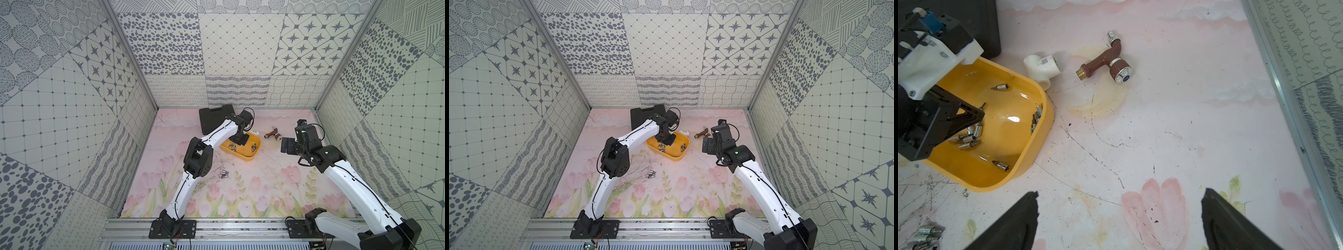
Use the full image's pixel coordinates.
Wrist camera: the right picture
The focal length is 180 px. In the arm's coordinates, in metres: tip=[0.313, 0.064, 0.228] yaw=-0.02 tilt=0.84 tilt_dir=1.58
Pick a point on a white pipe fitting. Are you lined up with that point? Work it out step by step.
White pipe fitting: pixel (1040, 69)
Going straight down, the gripper lands at: (1122, 181)
Offset right in the picture ≈ -0.150 m
Offset up in the picture ≈ 0.177 m
Picture right, in the arm's axes = (cos(yaw), sin(yaw)) = (cos(-0.02), sin(-0.02)) = (1.000, -0.020)
Picture up, in the arm's axes = (-sin(yaw), cos(yaw)) = (0.020, 1.000)
Move = offset right × picture right + offset up × picture up = -0.150 × (1.000, -0.020) + 0.177 × (0.020, 1.000) = (-0.146, 0.180) m
New position = tip + move = (0.313, 0.064) + (-0.146, 0.180) = (0.167, 0.244) m
Length of the move = √((-0.146)² + 0.180²) = 0.232 m
Lined up (within 0.02 m)? 0.232 ≥ 0.02, so no
